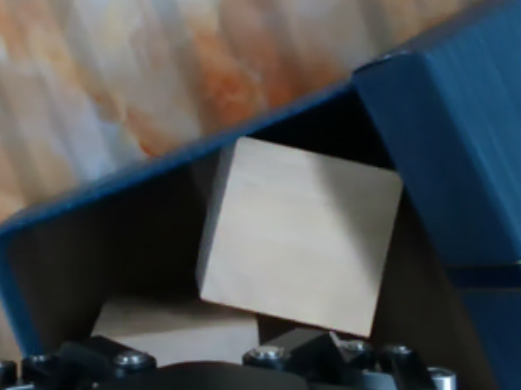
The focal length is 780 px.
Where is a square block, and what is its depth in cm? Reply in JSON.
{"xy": [304, 204], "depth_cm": 26.8}
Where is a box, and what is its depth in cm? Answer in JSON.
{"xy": [506, 152], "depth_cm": 23.8}
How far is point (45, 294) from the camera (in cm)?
32.5
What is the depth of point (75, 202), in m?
0.26
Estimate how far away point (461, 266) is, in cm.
25.1
